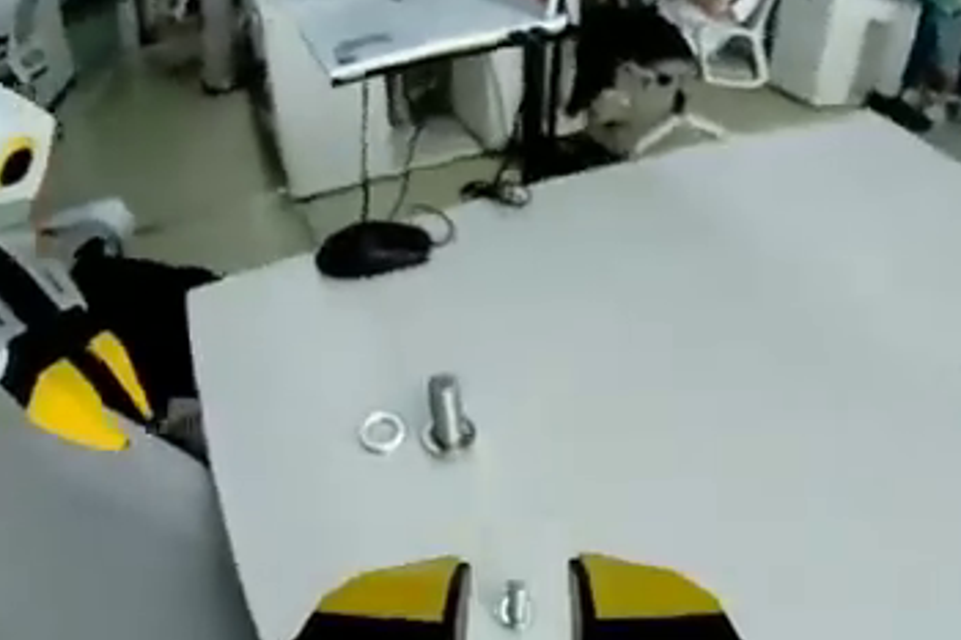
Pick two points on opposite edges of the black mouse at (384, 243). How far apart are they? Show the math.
Physical size: about 11.1 cm
Edge pixels: (316, 261), (428, 233)
Size in pixels = sqrt((428 - 316)^2 + (261 - 233)^2) = 115 px
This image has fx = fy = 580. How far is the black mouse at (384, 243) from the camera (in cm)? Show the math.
Distance from the camera = focal length * physical size / size in pixels = 580 * 11.1 / 115 = 56.0 cm
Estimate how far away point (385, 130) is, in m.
2.206
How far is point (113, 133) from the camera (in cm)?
294.9
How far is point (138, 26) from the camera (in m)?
3.941
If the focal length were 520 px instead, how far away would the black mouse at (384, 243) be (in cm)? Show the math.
Distance from the camera = focal length * physical size / size in pixels = 520 * 11.1 / 115 = 50.2 cm
